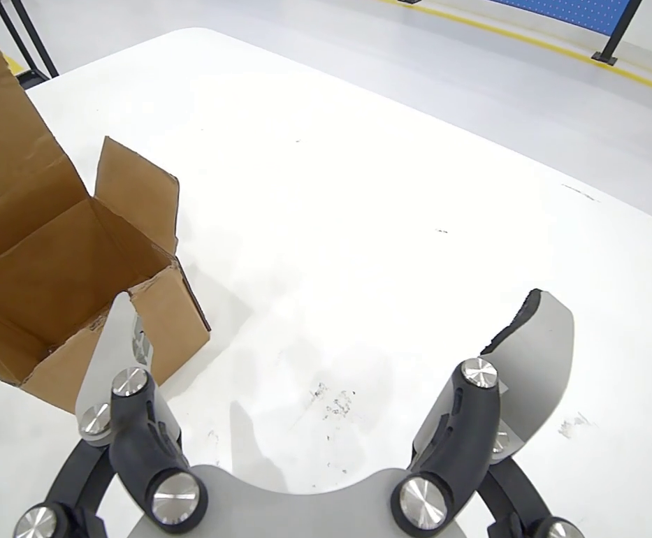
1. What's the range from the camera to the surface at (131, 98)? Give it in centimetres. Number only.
41.7
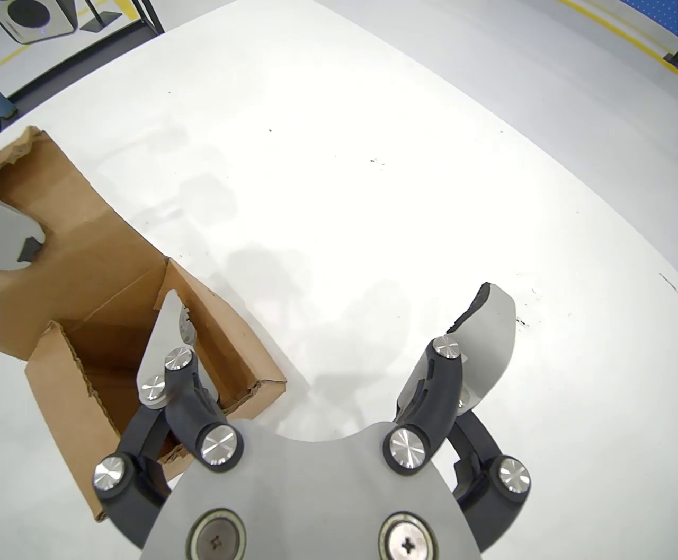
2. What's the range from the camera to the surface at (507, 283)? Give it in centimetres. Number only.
19.0
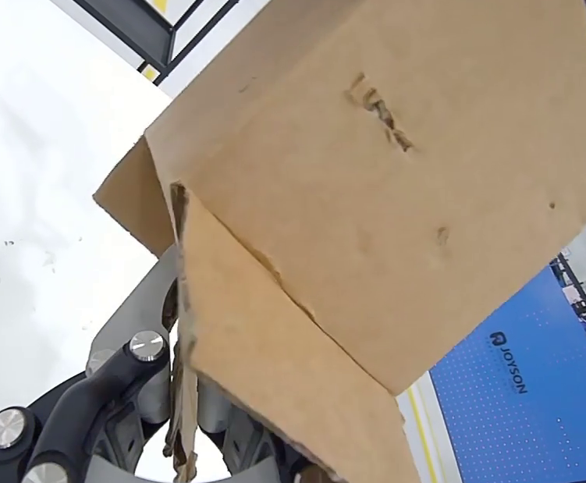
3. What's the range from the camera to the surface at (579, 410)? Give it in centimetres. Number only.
227.3
